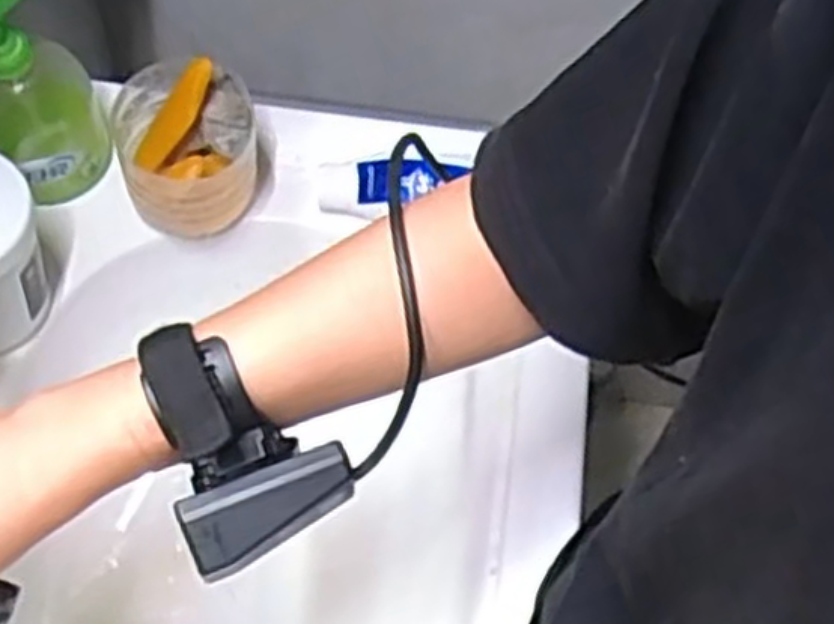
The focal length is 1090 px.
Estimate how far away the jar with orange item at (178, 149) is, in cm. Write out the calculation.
Edges: (190, 59), (189, 241)
Actual size ≈ 11.8 cm
Size in the image = √((190 − 189)² + (241 − 59)²) = 182 px
Depth = focal length × actual size ÷ size in the image = 1090 × 11.8 ÷ 182 = 70.7 cm
